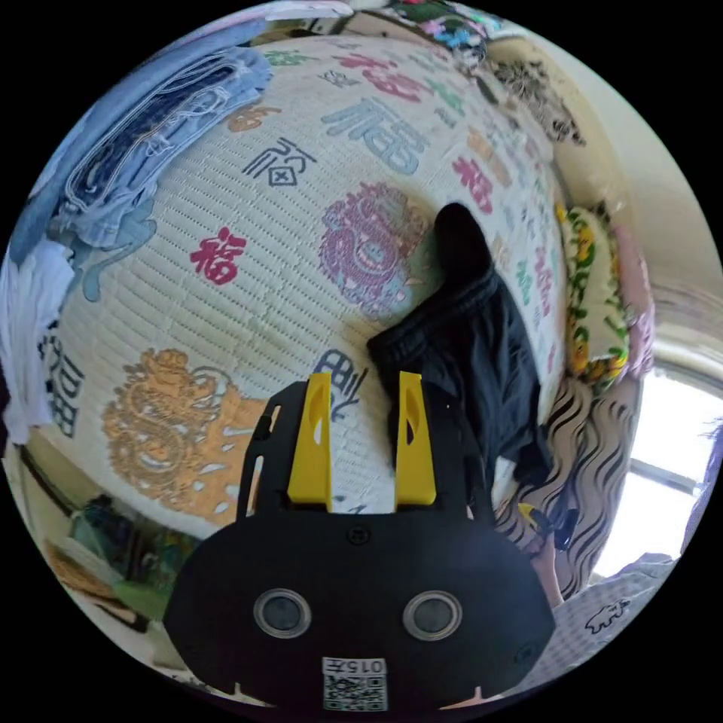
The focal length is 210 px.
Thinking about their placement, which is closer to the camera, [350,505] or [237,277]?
[237,277]

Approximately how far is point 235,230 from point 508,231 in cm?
56.6

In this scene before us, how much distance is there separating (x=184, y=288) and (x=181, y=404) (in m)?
0.115

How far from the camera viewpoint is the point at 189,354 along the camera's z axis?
0.165 metres

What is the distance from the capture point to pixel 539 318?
0.533 m

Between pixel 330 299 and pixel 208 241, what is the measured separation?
14.3 centimetres

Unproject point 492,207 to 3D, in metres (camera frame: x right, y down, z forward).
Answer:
(0.292, -0.365, 0.339)

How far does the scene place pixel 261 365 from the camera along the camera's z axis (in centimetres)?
20.1

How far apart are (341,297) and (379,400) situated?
13.8 cm

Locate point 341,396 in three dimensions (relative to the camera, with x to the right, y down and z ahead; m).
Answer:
(-0.026, 0.032, 0.247)

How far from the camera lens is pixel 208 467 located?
18.4cm

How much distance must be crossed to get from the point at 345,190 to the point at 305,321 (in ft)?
0.551

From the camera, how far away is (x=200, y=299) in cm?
16.0

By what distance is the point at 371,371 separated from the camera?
0.261 m

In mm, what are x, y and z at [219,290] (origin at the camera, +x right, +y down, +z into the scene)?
(-139, -76, 167)

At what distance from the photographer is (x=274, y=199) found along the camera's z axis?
0.546 ft

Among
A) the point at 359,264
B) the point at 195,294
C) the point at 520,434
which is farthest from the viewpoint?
the point at 520,434

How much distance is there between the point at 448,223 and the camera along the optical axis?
25.0 centimetres

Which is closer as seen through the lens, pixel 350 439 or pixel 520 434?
pixel 350 439

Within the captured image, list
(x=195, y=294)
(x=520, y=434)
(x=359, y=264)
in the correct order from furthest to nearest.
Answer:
(x=520, y=434) → (x=359, y=264) → (x=195, y=294)

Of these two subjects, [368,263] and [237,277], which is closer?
[237,277]

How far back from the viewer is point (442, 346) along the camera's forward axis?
267mm

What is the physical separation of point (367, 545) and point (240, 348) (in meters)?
0.202
